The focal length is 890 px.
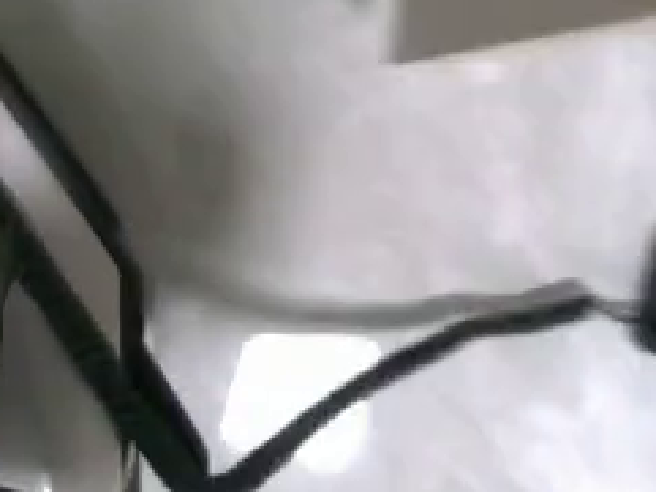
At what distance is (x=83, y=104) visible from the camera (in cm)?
69.6

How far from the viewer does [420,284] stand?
76.1 cm

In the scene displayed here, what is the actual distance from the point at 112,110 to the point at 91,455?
0.302m

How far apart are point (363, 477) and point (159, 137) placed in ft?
1.132

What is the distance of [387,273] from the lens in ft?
2.481

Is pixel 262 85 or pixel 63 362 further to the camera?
pixel 262 85

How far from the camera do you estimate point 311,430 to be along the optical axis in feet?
2.537

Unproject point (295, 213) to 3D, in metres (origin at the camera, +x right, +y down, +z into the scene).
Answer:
(-0.029, -0.027, 0.734)

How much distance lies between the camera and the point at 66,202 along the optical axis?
476 mm

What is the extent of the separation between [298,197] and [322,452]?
0.227 m

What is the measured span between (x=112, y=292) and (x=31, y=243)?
53mm

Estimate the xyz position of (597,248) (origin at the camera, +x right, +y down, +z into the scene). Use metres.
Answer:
(0.227, 0.002, 0.770)

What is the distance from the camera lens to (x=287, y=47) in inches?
27.84

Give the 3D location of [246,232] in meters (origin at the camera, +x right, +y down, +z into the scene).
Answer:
(-0.069, -0.011, 0.733)

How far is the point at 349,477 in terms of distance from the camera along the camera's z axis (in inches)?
31.01

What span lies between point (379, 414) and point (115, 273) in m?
0.354

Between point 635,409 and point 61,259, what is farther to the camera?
point 635,409

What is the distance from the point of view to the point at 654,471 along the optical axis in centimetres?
82.3

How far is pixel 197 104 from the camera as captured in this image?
0.707 m

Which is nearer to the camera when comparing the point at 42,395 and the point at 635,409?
the point at 42,395

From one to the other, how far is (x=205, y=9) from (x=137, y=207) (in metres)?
0.166
